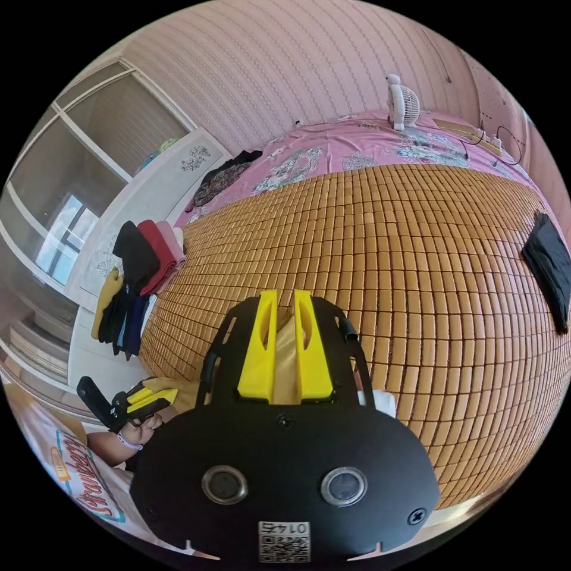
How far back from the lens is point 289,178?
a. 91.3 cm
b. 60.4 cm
b

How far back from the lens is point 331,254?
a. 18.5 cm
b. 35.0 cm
b

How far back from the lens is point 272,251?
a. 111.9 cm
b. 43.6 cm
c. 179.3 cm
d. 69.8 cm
b

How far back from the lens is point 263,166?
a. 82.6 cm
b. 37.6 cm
a

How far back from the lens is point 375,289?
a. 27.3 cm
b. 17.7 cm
a

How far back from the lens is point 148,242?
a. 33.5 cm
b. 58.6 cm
b

